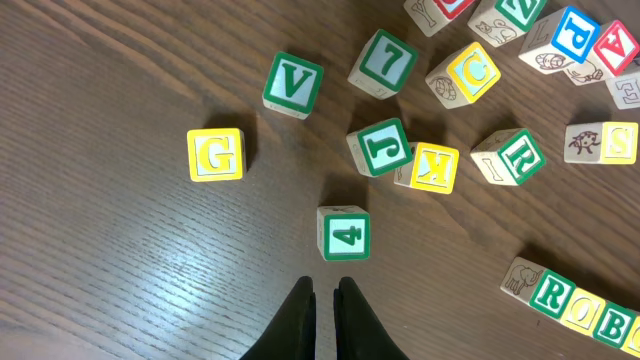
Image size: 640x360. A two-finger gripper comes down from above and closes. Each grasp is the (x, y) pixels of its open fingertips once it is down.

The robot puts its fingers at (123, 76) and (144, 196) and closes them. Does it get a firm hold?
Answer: No

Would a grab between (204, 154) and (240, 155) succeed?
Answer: No

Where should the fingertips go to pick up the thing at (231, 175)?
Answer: [[180, 156], [263, 153]]

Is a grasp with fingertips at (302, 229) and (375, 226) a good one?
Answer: Yes

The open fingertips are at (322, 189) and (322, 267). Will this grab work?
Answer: Yes

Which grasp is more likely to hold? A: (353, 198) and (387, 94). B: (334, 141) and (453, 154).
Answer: B

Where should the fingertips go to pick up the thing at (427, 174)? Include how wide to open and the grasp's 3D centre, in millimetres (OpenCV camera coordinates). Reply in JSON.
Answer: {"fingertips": [[375, 199], [415, 119]], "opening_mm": 64, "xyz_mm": [52, -15, 231]}

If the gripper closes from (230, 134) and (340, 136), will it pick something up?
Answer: No

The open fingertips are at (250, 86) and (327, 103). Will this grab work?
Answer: Yes

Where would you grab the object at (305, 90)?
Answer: [[252, 77], [328, 104]]

